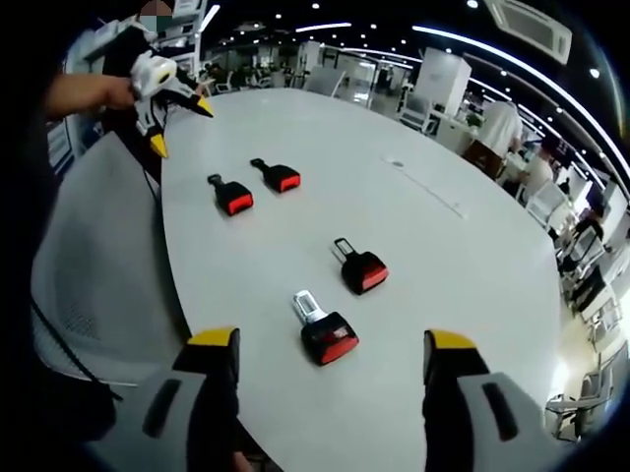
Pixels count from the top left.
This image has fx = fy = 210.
Now determine: pixel (431,255) or pixel (467,155), which is farther from the camera? Tell me briefly. Answer: Comparing pixel (431,255) with pixel (467,155), the object at greater depth is pixel (467,155).
Quick one: depth of pixel (499,237)? Tell me briefly. Answer: Pixel (499,237) appears at a camera distance of 0.41m.
Depth order question: does pixel (208,310) come after pixel (497,280) going away from the camera? Answer yes or no. Answer: No.
How far is pixel (444,314) from me, looking through this camera? Tell me briefly. Answer: Relative to the camera, pixel (444,314) sits at a depth of 0.25m.
